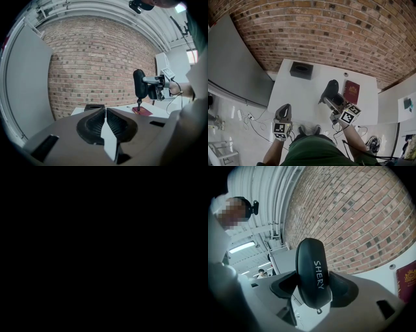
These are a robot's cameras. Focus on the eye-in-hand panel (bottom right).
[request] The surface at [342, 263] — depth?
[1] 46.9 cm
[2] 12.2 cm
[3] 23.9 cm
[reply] 1
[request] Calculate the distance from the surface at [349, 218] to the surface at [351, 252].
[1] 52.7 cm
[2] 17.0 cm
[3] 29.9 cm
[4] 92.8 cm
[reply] 3
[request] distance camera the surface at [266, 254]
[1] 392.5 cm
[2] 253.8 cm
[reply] 2
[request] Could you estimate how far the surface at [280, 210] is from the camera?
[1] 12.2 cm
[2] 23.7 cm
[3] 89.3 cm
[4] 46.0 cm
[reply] 3
